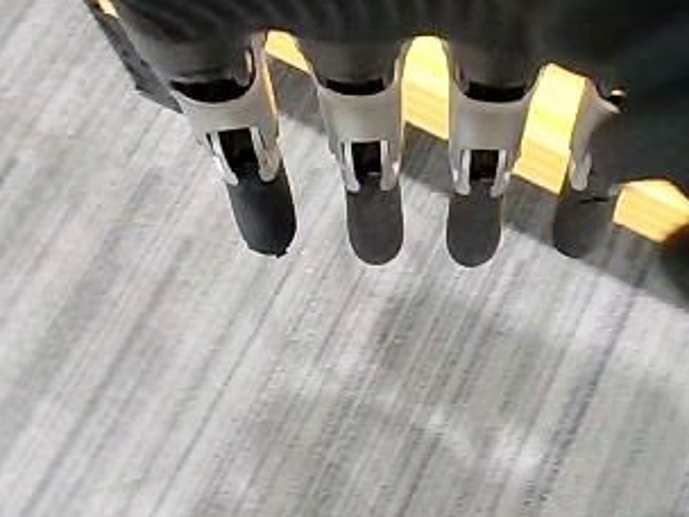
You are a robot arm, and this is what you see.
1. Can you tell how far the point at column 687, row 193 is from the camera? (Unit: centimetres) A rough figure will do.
7 cm.
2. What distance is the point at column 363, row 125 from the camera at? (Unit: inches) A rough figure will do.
6 in.
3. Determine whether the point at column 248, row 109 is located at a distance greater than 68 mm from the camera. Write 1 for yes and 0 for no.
1
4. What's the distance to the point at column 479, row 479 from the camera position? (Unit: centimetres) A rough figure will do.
53 cm.
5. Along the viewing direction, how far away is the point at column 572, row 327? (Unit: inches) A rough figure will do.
22 in.
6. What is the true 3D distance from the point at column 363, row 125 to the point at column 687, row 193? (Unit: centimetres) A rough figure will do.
9 cm.
